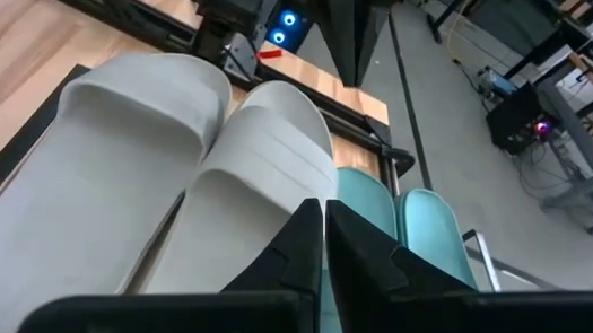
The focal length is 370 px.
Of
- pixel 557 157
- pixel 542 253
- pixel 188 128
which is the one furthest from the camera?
pixel 557 157

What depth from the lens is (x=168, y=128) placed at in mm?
245

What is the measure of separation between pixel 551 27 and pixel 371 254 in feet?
15.296

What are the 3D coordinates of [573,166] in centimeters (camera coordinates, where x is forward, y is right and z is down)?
(312.0, 237.4, -0.1)

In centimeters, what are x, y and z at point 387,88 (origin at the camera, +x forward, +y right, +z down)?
(286.2, 71.8, -61.4)

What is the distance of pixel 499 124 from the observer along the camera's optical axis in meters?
3.317

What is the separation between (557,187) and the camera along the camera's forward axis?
330.8cm

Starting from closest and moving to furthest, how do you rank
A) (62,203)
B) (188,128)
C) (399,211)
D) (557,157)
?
(62,203) < (188,128) < (399,211) < (557,157)

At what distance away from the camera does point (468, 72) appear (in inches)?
158.61

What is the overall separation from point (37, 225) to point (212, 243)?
0.315 ft

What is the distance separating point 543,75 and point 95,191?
165.06 inches

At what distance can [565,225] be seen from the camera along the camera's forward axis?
298.6 centimetres

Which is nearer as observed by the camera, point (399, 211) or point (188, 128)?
point (188, 128)

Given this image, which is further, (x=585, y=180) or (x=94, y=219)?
(x=585, y=180)

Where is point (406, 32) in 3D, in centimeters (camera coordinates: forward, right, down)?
(388.5, 117.9, -144.8)

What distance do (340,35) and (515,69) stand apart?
446.5 cm

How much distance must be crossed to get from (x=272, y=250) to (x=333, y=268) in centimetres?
2.9

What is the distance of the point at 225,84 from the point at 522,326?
32.5cm

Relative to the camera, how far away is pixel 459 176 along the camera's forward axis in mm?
2609

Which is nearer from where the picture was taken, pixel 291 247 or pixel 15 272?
pixel 291 247

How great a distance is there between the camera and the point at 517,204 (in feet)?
9.172

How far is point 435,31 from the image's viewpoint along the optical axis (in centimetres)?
427.3

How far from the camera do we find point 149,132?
0.248 m
